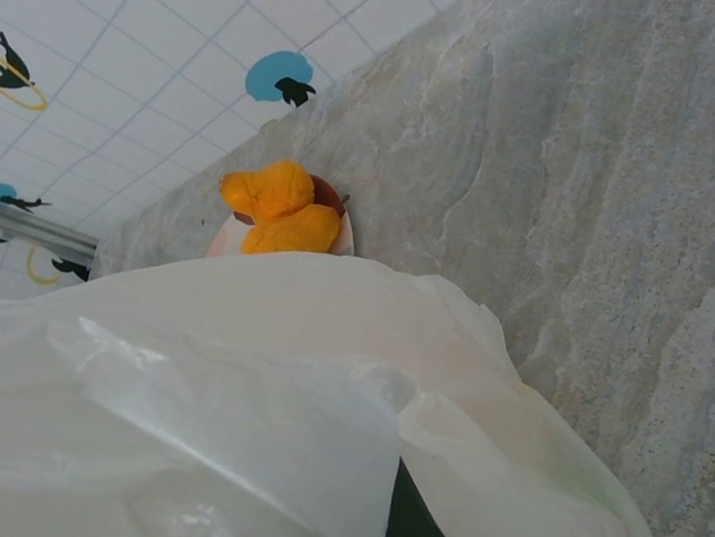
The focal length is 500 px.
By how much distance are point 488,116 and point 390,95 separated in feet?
0.388

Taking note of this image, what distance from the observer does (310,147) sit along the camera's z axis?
52.2 centimetres

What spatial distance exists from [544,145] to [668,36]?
0.299 ft

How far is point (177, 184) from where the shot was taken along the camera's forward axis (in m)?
0.761

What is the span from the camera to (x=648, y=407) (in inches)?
9.61

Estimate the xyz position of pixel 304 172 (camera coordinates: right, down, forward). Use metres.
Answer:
(-0.048, -0.087, 0.454)

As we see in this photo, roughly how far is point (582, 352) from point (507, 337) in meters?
0.045

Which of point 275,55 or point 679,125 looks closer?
point 679,125

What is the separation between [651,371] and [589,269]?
0.211 feet

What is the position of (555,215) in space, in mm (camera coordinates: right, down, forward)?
(122, -33, 311)

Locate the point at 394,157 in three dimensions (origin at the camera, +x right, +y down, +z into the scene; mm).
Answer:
(32, -95, 429)

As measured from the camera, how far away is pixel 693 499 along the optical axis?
0.222 m

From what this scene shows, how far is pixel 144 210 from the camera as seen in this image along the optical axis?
2.581ft

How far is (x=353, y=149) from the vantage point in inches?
18.52

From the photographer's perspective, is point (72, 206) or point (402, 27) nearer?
point (402, 27)

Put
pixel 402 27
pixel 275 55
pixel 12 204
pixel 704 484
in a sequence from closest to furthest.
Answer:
pixel 704 484 → pixel 402 27 → pixel 275 55 → pixel 12 204

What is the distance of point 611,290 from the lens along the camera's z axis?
274 millimetres

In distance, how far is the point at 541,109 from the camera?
0.345 m

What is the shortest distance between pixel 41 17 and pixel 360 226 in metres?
0.392

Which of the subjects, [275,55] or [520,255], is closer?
[520,255]

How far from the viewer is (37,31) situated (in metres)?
0.510

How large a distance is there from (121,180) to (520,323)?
2.157 feet

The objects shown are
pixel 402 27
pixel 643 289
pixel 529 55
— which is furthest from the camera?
pixel 402 27
